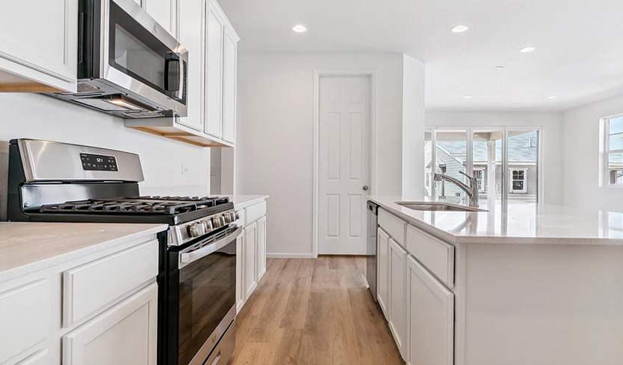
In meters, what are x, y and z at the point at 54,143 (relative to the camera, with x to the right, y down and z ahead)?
(-1.02, -0.15, 1.37)

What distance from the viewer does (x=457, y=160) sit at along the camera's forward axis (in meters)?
7.72

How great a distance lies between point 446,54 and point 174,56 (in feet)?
11.6

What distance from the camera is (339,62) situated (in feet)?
14.2

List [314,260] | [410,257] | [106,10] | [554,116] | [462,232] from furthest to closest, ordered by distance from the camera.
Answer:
[554,116] → [314,260] → [410,257] → [106,10] → [462,232]

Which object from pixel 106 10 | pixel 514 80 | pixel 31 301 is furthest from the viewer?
pixel 514 80

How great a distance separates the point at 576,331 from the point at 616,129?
714cm

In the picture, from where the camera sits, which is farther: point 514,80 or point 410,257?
point 514,80

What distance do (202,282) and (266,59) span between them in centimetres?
354

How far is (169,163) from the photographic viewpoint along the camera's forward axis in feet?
8.10

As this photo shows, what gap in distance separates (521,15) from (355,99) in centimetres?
193

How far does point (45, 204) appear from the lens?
1.28m

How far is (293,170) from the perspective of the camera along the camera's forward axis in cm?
431

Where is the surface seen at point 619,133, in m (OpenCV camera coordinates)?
(5.60, -0.89, 6.08)

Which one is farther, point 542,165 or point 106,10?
point 542,165

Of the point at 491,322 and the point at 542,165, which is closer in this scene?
the point at 491,322

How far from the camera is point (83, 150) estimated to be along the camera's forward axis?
60.5 inches

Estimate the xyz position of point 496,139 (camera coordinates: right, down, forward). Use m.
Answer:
(4.21, -0.97, 7.66)

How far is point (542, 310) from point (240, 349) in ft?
5.15

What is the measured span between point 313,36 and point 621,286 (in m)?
3.52

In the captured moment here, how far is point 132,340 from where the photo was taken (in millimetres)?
997

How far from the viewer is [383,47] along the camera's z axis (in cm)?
409

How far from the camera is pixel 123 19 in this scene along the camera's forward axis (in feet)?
4.65
